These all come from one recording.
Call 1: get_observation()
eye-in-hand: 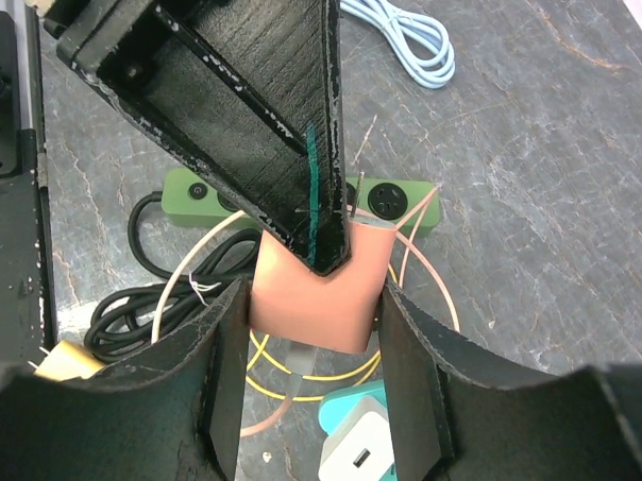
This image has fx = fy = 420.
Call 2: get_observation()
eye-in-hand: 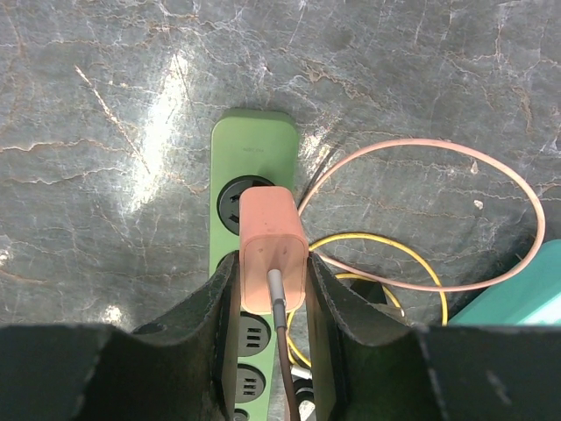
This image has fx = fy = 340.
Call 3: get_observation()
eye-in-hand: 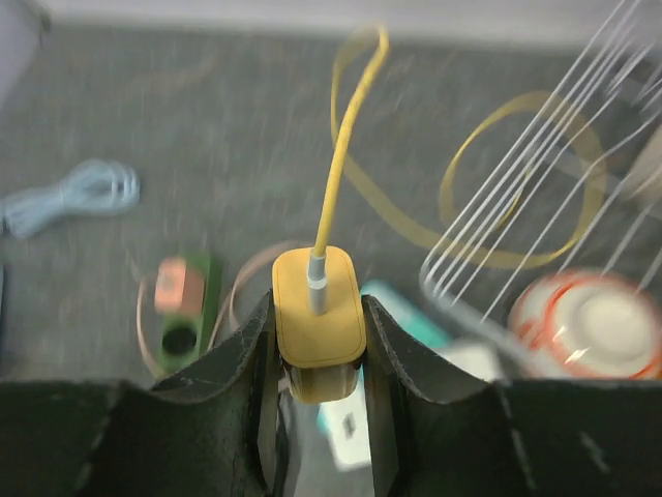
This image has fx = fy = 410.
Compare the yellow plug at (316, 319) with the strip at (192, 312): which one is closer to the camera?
That's the yellow plug.

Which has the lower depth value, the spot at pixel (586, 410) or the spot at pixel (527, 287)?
The closer one is the spot at pixel (586, 410).

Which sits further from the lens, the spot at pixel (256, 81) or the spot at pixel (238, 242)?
My answer is the spot at pixel (256, 81).

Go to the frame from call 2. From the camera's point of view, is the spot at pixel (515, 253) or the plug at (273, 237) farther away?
The spot at pixel (515, 253) lies farther out.

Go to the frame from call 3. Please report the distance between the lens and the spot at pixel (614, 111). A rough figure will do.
17 inches or so.

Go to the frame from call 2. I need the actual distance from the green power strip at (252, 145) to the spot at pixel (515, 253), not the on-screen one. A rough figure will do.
Estimated: 8 inches.

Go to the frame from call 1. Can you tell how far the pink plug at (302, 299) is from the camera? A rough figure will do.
The depth is 5 inches.

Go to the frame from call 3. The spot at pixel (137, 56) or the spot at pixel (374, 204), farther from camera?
I think the spot at pixel (137, 56).

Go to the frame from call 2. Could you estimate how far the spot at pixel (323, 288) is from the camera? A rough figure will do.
Approximately 4 inches.

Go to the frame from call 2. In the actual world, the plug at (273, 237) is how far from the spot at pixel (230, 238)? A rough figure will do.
It's about 3 inches.

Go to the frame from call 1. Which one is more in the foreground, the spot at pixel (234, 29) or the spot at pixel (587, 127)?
The spot at pixel (234, 29) is nearer.

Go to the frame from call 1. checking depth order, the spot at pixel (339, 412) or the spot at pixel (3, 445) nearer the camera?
That would be the spot at pixel (3, 445).

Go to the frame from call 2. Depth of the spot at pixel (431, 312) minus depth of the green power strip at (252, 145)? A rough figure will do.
The spot at pixel (431, 312) is 3 inches farther back.

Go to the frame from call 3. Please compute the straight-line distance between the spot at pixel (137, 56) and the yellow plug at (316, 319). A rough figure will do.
Roughly 25 inches in a straight line.

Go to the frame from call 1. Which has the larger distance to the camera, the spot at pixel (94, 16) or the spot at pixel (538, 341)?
The spot at pixel (538, 341) is further.

